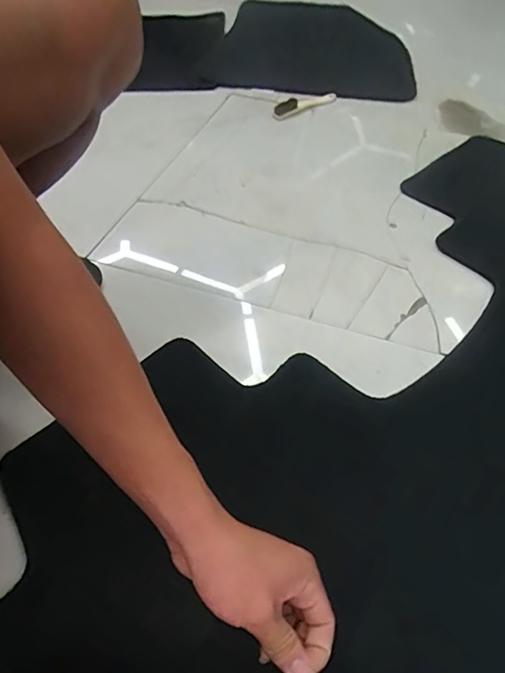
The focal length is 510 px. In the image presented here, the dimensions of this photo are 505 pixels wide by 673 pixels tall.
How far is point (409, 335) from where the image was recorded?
68.1cm

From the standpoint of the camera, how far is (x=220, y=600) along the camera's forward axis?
342mm

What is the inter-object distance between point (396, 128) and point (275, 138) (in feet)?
0.89

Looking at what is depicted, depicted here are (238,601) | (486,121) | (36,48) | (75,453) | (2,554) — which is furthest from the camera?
(486,121)

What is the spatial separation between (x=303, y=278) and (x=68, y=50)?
43.6 centimetres

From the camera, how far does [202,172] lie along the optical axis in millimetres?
958

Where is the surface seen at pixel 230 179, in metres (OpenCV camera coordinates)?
(-0.040, -0.286, 0.927)

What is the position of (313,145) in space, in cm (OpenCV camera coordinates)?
(12.0, -37.2, 99.1)

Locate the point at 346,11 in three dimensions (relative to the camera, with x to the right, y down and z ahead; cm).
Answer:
(28.1, -97.8, 152.4)

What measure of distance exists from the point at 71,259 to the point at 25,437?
0.30 metres

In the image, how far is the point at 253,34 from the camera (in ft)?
5.04

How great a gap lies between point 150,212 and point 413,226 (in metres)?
0.45

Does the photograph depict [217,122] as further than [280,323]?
Yes

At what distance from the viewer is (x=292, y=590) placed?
0.36 meters

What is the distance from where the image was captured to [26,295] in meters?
0.33

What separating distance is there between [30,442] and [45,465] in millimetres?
31

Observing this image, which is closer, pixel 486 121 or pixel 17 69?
pixel 17 69

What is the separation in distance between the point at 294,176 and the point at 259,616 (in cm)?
77.4

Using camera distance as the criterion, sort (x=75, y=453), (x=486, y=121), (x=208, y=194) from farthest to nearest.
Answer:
1. (x=486, y=121)
2. (x=208, y=194)
3. (x=75, y=453)

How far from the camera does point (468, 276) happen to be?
0.75m

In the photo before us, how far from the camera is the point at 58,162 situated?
0.51m

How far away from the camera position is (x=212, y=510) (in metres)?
0.36

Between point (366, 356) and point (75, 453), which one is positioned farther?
point (366, 356)
